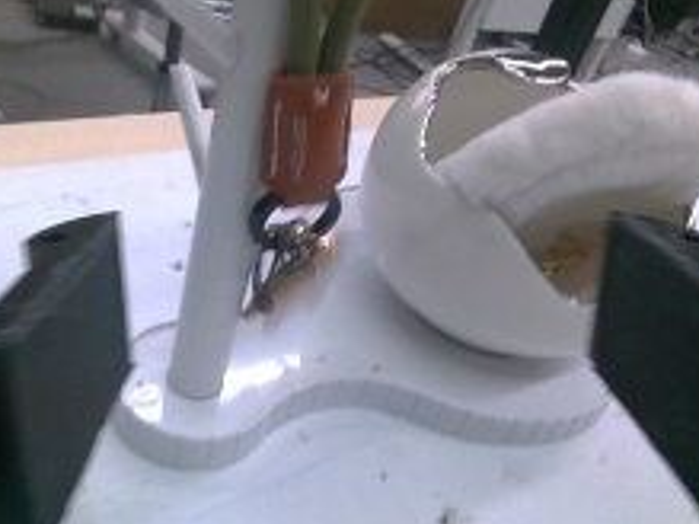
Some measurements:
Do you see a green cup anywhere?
No.
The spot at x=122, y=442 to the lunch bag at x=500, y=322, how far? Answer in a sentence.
I'd need a view that shows the lunch bag, and this one doesn't.
Give the pixel coordinates of a thin white post.
x=240, y=170
